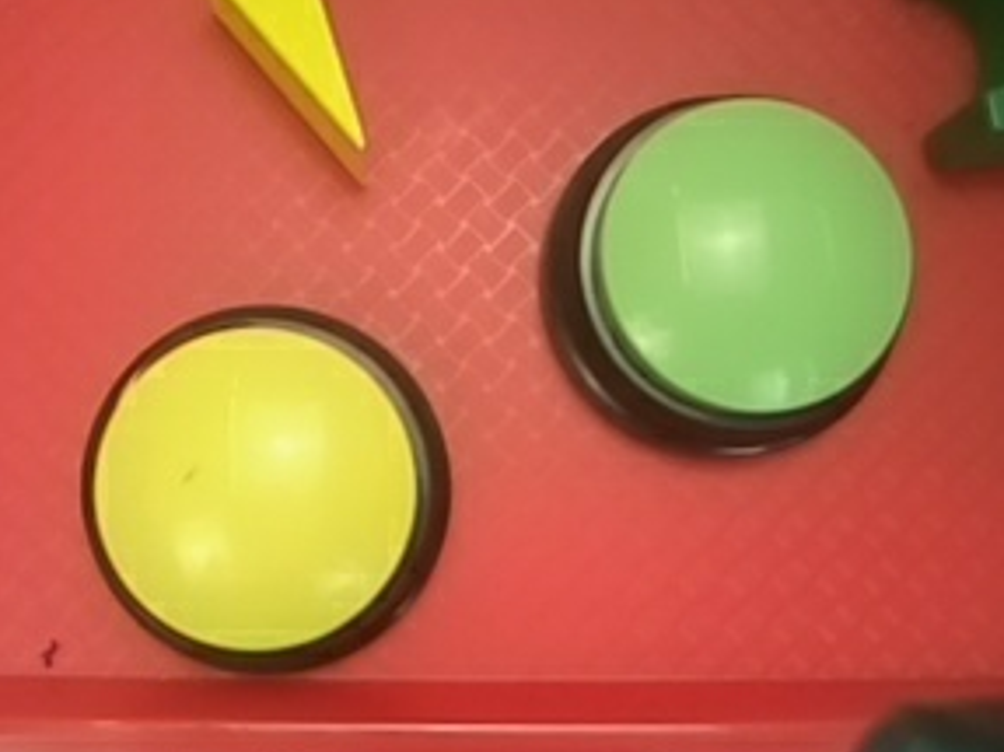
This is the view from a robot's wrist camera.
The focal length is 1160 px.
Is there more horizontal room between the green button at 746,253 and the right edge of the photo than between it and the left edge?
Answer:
no
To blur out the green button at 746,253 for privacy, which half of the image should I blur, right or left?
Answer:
right
